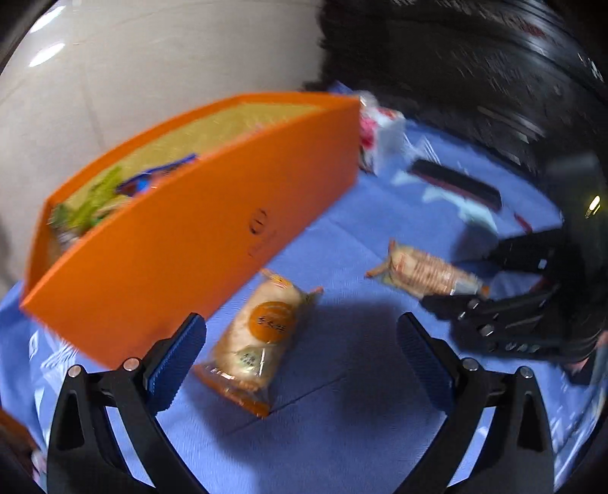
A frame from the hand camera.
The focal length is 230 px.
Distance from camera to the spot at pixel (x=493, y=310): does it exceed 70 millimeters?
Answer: yes
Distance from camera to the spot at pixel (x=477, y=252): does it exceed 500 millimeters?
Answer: no
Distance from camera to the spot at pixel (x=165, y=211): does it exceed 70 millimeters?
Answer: yes
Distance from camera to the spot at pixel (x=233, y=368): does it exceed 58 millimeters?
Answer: yes
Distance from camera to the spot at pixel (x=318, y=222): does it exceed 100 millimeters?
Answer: yes
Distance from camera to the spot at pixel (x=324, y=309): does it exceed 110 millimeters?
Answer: yes
